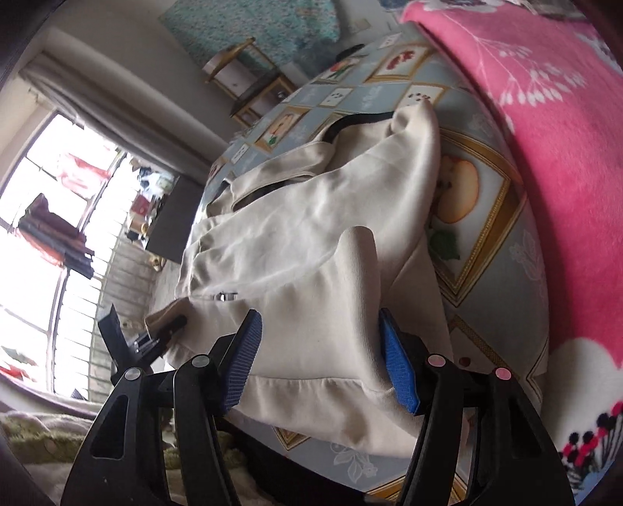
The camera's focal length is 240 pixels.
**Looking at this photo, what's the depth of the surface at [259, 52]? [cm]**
112.2 cm

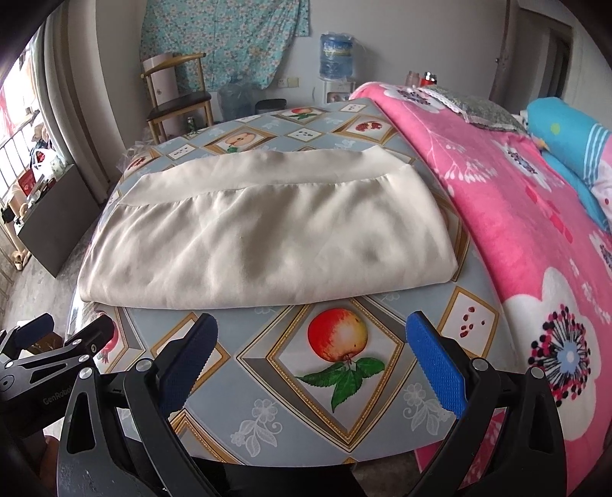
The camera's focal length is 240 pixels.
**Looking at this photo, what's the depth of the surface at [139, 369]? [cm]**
6.0 cm

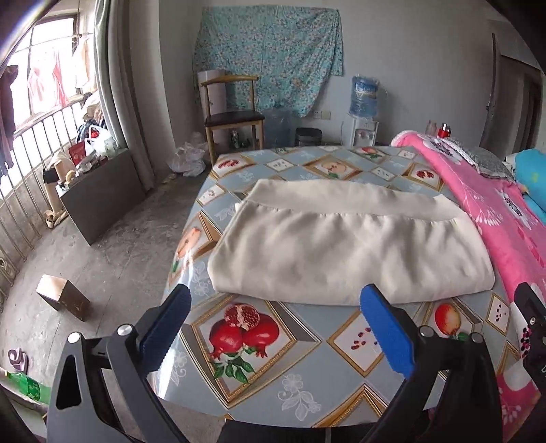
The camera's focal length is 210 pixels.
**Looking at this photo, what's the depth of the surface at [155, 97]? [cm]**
117.5 cm

